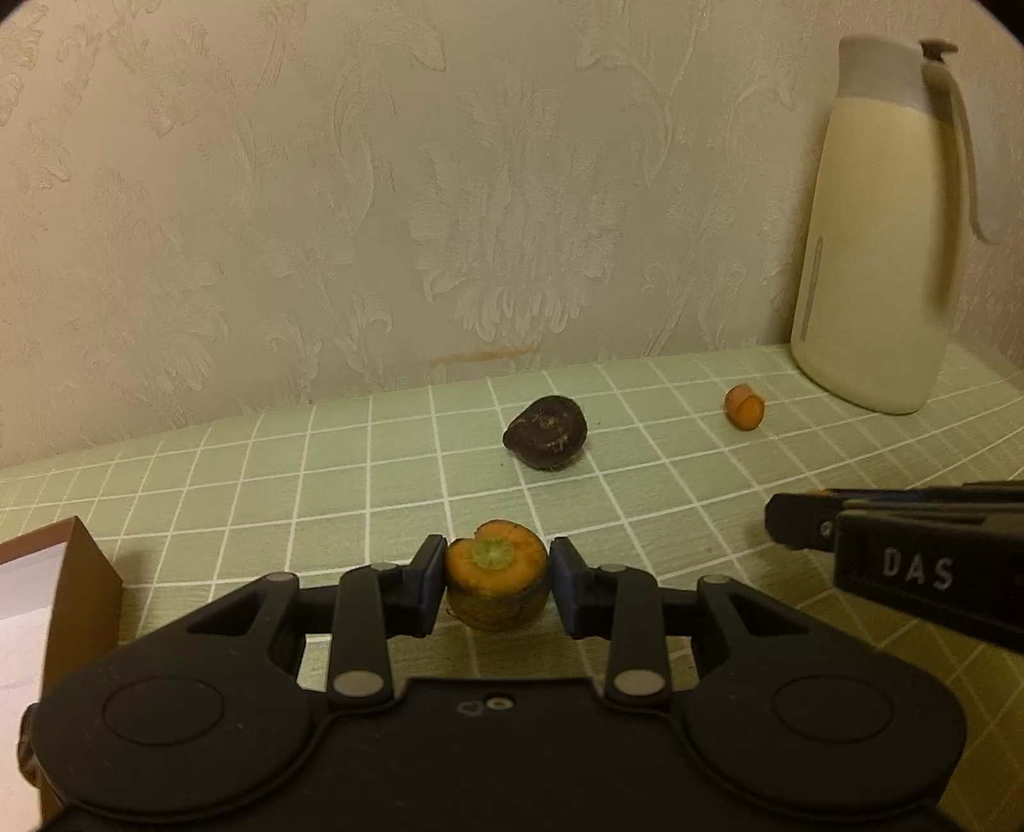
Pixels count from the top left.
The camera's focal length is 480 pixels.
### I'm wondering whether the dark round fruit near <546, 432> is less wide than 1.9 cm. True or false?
false

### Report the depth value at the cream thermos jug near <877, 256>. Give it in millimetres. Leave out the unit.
218

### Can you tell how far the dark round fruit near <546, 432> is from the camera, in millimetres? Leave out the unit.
229

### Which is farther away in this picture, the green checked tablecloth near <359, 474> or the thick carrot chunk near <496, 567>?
green checked tablecloth

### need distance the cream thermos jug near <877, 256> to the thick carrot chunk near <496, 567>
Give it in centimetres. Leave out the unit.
29.4

